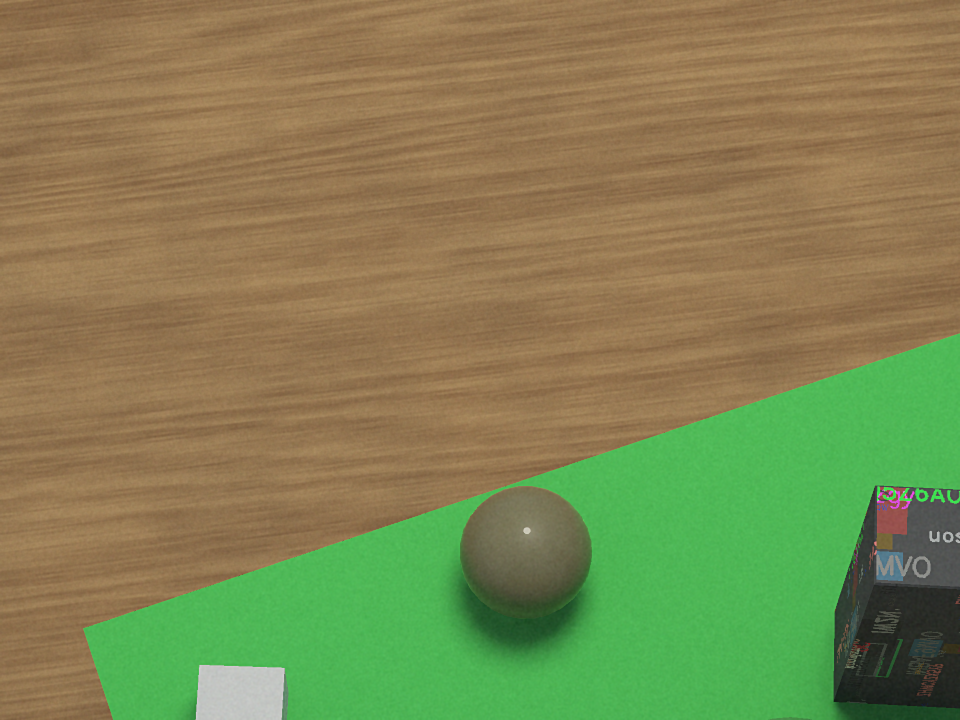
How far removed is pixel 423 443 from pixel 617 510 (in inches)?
3.58

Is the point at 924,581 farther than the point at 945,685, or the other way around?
the point at 945,685

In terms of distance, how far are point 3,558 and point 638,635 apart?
27.8 centimetres

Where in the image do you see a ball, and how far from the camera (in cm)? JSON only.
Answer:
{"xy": [525, 552], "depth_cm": 147.4}

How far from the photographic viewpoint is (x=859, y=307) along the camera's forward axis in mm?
1576

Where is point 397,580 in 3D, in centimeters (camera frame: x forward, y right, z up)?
(152.7, -3.6, -9.6)

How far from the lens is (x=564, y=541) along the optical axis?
1.480 m

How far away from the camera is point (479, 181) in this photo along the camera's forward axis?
159.9cm

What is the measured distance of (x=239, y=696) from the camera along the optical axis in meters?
1.470

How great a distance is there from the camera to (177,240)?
1.587 metres

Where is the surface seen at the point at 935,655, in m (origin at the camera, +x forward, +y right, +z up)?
(1.438, 0.186, -0.121)

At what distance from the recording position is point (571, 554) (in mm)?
1481

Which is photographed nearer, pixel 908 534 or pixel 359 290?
pixel 908 534

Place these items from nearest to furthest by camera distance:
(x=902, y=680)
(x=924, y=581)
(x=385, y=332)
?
(x=924, y=581) → (x=902, y=680) → (x=385, y=332)

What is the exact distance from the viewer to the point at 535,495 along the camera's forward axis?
1.489 m

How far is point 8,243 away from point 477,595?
0.907 ft

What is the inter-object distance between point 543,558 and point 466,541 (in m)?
0.037

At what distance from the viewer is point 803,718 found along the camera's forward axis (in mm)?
1473
